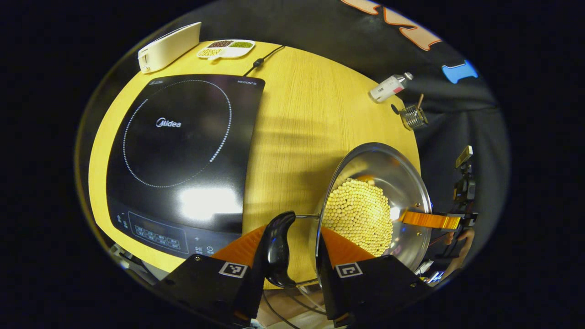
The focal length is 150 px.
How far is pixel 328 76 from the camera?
13.74 inches

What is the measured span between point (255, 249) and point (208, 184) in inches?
4.75

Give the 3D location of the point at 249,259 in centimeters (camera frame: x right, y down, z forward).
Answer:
(-2.8, 7.0, 7.5)

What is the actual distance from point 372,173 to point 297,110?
0.204m

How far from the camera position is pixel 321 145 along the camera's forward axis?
28.8cm

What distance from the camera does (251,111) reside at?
0.205 m

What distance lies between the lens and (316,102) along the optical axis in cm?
30.8

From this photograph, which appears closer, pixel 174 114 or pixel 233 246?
pixel 233 246

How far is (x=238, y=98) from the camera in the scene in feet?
0.656

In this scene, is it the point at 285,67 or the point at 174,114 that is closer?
the point at 174,114

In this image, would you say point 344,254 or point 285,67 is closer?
point 344,254

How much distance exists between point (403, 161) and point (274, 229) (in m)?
0.214

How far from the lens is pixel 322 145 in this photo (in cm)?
28.9

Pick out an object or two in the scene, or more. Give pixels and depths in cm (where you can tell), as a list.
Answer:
- black induction cooktop (183, 151): 15.9 cm
- bottle (388, 87): 29.9 cm
- white box (169, 45)
- steel pot (388, 183): 20.8 cm
- wire basket (413, 116)
- wooden table (311, 114): 29.6 cm

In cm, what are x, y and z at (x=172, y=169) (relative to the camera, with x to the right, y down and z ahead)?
(-16.5, 0.5, 15.0)

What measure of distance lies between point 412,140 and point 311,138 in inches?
20.12

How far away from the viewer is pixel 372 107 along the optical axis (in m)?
0.391

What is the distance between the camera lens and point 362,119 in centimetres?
35.2
